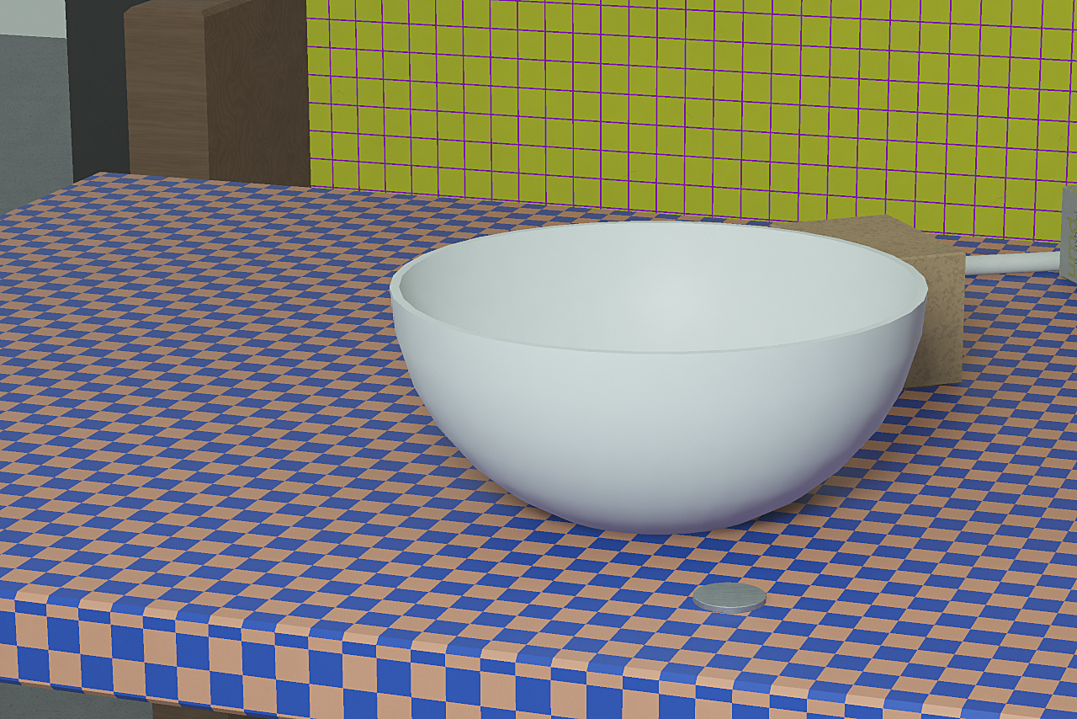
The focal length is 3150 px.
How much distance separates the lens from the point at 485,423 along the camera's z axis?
3.139ft

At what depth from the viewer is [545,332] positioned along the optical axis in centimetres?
107.6

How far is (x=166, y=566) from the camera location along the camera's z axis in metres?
0.96

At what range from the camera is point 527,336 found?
3.517 ft

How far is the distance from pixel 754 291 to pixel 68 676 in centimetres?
28.0

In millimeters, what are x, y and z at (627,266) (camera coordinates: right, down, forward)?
(31, -32, 1086)

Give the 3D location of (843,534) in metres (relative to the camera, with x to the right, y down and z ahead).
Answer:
(0.096, 0.055, 0.988)

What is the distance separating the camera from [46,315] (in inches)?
49.22

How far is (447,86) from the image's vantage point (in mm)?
1733

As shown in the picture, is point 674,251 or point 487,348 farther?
point 674,251

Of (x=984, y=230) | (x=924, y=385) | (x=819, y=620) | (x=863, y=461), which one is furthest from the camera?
(x=984, y=230)

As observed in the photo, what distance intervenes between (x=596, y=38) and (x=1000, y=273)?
44.5 cm

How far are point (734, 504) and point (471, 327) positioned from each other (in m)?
0.14

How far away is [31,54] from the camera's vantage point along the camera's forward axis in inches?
242.37

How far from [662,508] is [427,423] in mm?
166

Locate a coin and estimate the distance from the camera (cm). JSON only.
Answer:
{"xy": [729, 598], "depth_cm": 92.6}

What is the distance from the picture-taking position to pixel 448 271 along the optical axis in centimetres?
105.0

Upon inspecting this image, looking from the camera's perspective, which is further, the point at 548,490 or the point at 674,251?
the point at 674,251
